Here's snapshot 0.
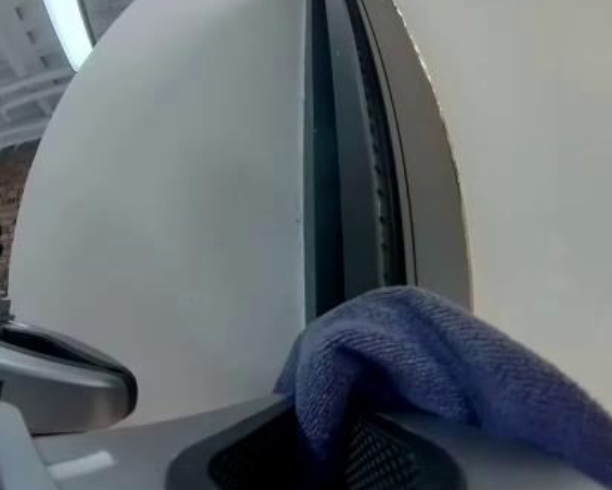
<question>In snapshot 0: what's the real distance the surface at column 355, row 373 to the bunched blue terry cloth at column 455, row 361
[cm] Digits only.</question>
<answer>3.6</answer>
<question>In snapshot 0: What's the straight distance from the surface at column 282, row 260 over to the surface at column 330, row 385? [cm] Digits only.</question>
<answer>12.8</answer>
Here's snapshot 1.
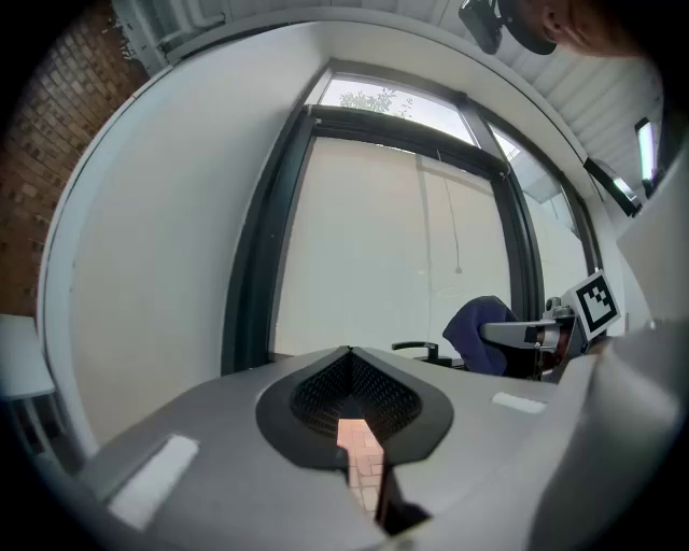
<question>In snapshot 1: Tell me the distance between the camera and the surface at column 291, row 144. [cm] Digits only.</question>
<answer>39.2</answer>
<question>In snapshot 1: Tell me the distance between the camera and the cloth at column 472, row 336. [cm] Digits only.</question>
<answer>18.2</answer>
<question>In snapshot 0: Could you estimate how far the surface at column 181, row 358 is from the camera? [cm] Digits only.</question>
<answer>14.8</answer>
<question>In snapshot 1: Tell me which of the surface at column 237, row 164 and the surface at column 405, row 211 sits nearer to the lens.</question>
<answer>surface at column 237, row 164</answer>
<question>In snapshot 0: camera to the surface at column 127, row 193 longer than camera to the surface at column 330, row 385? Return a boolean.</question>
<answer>true</answer>
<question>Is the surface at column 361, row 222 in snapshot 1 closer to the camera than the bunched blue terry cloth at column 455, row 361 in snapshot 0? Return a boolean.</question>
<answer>false</answer>
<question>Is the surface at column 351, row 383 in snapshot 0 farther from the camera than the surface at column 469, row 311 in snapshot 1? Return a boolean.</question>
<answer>false</answer>
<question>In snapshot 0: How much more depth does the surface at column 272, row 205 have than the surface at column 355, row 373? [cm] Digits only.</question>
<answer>12.7</answer>
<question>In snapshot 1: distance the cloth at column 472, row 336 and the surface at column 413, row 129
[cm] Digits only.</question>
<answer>64.1</answer>
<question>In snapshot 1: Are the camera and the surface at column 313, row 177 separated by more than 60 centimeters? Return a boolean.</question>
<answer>false</answer>
